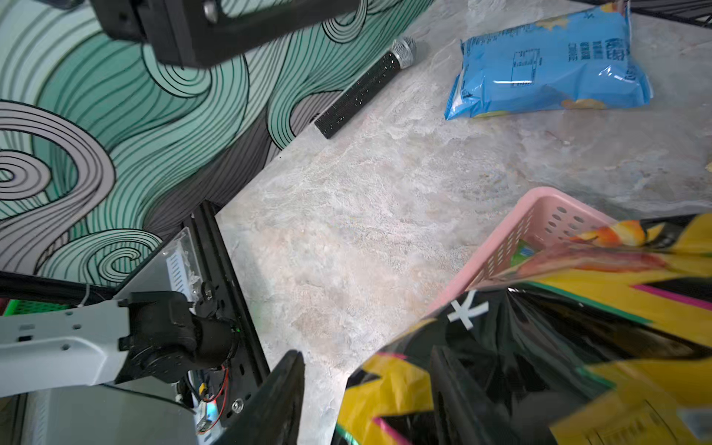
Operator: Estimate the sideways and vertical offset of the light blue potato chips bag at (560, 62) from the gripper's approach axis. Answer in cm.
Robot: right 22 cm and up 11 cm
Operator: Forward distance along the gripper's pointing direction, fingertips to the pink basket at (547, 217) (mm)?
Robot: 166 mm
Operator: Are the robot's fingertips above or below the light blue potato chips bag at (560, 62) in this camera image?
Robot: below
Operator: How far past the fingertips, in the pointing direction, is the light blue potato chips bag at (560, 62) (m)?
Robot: 0.27 m
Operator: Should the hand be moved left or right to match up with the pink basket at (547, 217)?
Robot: right
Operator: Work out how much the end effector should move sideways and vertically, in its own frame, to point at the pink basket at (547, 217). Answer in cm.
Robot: right 18 cm and down 2 cm
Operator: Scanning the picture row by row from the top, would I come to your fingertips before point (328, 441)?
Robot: yes
